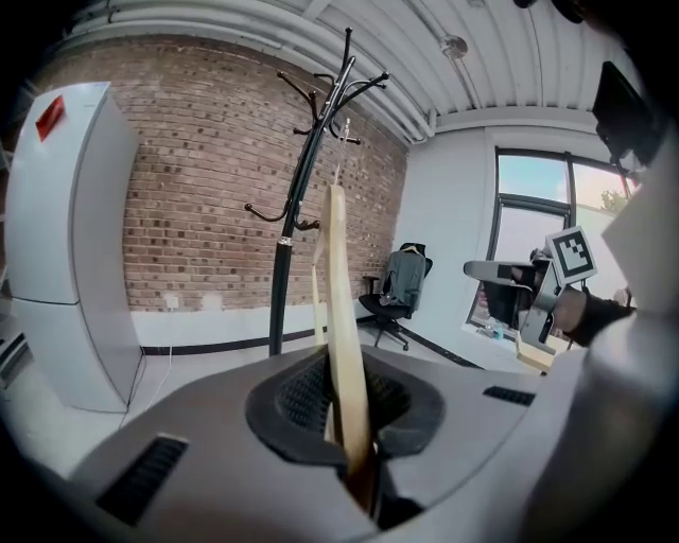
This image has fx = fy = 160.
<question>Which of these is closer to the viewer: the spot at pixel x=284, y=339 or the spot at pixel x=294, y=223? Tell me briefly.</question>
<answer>The spot at pixel x=294, y=223, I think.</answer>
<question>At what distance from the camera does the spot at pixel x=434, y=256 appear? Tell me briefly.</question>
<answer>Maybe 1.68 m.</answer>
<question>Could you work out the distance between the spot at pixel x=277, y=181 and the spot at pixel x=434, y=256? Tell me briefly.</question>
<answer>Around 1.74 m, point to point.</answer>
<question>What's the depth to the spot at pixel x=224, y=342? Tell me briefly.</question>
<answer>Roughly 1.08 m from the viewpoint.</answer>
